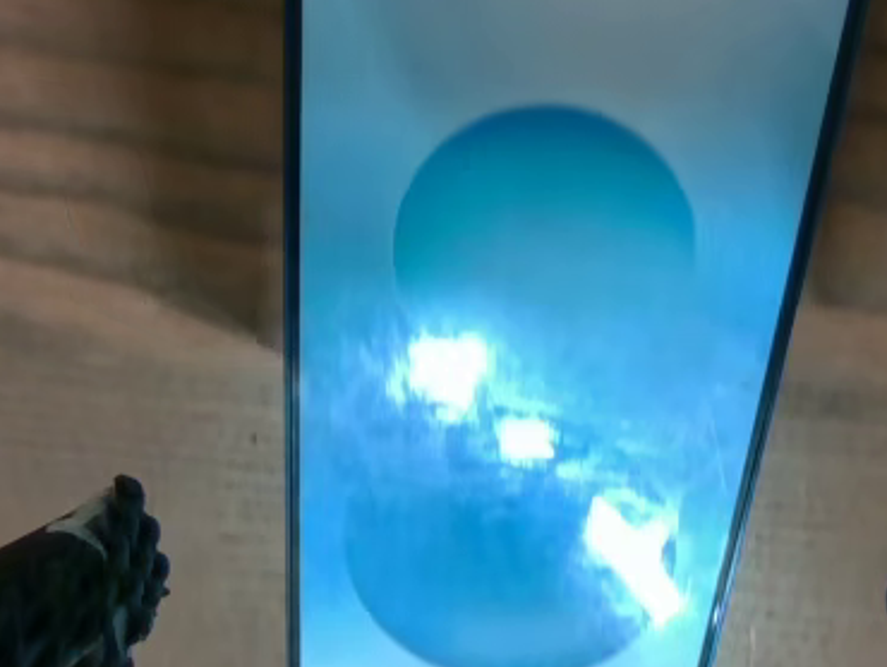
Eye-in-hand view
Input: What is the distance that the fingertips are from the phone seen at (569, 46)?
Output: Something like 6.5 centimetres.
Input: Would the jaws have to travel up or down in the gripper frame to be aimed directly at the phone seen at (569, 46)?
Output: Shift up.
